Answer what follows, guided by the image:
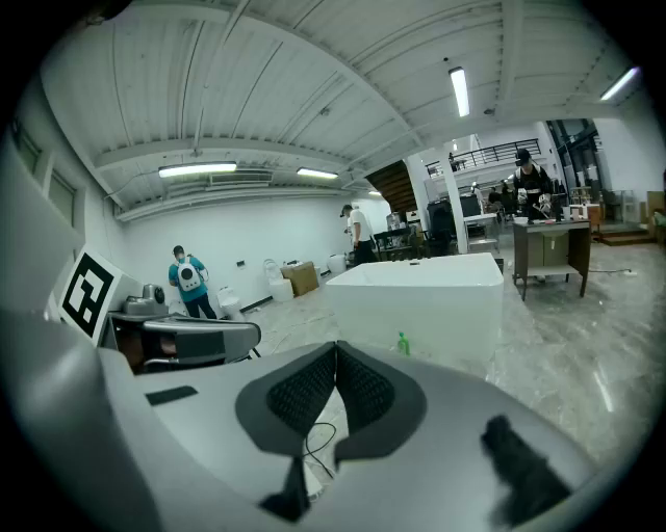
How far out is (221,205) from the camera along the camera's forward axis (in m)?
2.89

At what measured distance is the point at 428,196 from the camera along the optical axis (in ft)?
14.28

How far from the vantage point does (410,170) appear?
3.65m

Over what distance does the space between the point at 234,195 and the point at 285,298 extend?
8.133 feet

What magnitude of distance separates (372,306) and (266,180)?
3.31m

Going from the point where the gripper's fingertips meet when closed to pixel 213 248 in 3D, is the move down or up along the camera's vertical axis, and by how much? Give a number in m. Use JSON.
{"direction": "up", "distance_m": 0.383}

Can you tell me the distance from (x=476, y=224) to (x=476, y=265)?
2.91 meters

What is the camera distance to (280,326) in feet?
6.90

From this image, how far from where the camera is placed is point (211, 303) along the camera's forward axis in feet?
8.81

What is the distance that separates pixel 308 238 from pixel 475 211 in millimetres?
4337

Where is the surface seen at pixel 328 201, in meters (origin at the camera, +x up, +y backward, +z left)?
(2.125, -5.021, 0.291)

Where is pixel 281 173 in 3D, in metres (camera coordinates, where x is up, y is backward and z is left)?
(2.185, -3.317, 1.322)

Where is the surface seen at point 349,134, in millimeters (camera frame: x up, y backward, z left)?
(2485, -2487, -229)

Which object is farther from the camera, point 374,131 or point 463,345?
point 374,131

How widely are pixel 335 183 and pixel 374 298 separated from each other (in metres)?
4.58

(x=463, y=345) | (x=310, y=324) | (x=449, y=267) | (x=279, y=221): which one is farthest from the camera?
(x=279, y=221)

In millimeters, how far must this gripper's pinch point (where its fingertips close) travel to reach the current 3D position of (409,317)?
1112

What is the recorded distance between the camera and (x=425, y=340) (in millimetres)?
991

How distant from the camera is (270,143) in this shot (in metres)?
2.15

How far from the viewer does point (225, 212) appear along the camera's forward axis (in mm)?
2959

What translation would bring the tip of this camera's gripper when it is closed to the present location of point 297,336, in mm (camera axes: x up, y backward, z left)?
(-807, -1651, 472)

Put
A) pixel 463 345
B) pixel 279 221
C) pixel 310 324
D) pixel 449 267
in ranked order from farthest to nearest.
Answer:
pixel 279 221
pixel 310 324
pixel 449 267
pixel 463 345

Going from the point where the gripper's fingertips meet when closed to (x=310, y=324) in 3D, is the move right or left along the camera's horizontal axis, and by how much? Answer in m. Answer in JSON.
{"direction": "left", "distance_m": 0.340}

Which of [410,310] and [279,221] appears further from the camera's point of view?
[279,221]

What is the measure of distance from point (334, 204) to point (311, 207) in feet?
3.32

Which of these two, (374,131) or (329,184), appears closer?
(374,131)

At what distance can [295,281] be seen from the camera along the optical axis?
3247 millimetres
